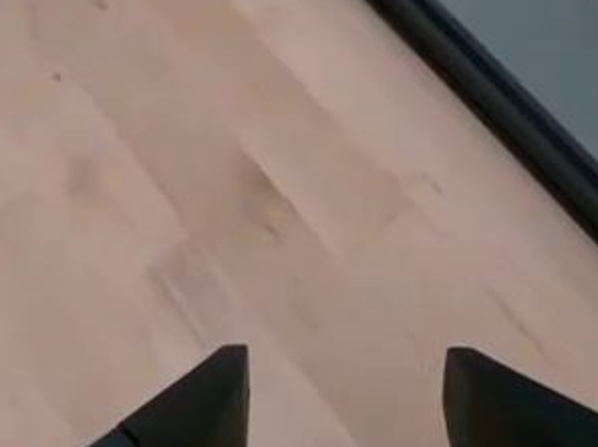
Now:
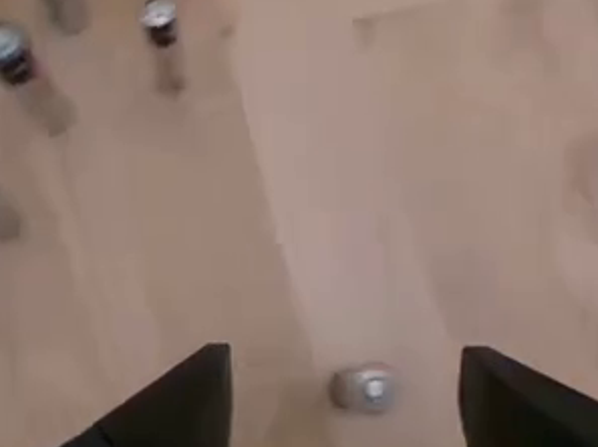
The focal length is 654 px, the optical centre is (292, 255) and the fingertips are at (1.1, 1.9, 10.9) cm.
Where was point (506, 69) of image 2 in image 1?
[82, 231]
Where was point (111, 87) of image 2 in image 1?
out of view
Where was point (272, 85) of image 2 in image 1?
out of view
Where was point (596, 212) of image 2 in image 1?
[182, 313]
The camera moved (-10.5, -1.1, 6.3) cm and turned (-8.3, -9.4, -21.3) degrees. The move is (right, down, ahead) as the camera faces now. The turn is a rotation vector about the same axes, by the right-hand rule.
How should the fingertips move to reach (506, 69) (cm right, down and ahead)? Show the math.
In image 1: (82, 231)
Lens distortion: small
With the camera's turn undone = (82, 231) rotated by (8.3, 9.4, 21.3) degrees = (230, 85)
Parallax in x = 230 - 506 = -276 px
Pixels from centre = 230 - 292 = -62 px
Depth = (focal length · move right - pixels from centre · move ahead) / parallax = (654 · (-10.5) - (-62) · 6.3) / (-276) = (-6867 - (-390.6)) / (-276) = -6476.4 / (-276) = 23.5 cm
Right of the camera = (x - centre x) · depth / focal length = (506 - 292) · 23.5 / 654 = 7.7 cm
Down from the camera = (y - centre y) · depth / focal length = (69 - 255) · 23.5 / 654 = -6.7 cm
Offset = (right, down, depth) - fingertips = (7.7, -6.7, 23.5) - (1.1, 1.9, 10.9) = (6.6, -8.6, 12.6) cm
If I closed now, would that point be between the fingertips? no
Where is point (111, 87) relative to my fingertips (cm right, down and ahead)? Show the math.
In image 1: out of view, so can't triangulate
Depth ≈ 22.3 cm
Right of the camera = (x - centre x) · depth / focal length = (111 - 292) · 22.3 / 654 = -6.2 cm
Down from the camera = (y - centre y) · depth / focal length = (87 - 255) · 22.3 / 654 = -5.7 cm
Offset = (right, down, depth) - fingertips = (-6.2, -5.7, 22.3) - (1.1, 1.9, 10.9) = (-7.3, -7.6, 11.4) cm
If I closed now, would that point be between the fingertips? no
